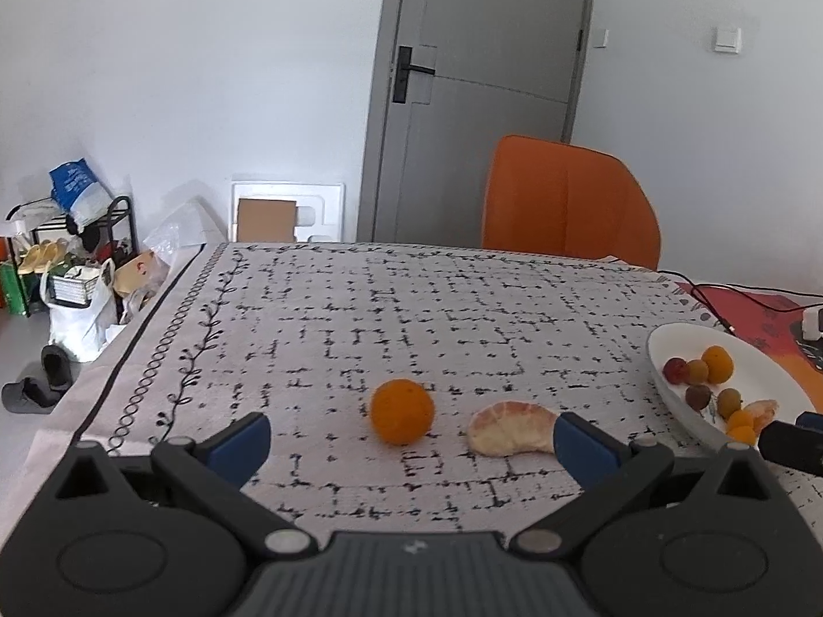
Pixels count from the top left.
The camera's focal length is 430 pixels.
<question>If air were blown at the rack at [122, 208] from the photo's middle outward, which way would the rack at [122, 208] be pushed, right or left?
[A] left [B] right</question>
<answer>A</answer>
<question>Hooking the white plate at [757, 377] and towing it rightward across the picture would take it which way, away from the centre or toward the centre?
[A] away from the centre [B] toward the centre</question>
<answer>A</answer>
